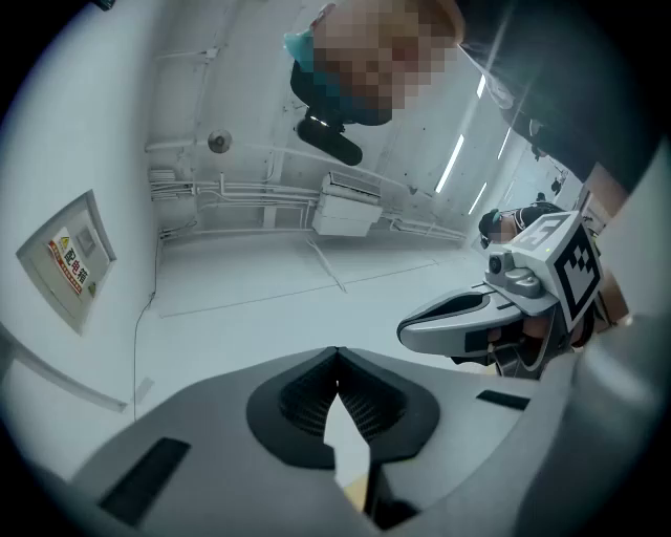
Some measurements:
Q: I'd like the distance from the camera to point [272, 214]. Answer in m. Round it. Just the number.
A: 1.9
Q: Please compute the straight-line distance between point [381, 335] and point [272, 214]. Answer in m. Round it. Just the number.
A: 1.9
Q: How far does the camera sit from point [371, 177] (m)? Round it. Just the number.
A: 2.5
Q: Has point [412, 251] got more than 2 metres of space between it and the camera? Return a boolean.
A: True
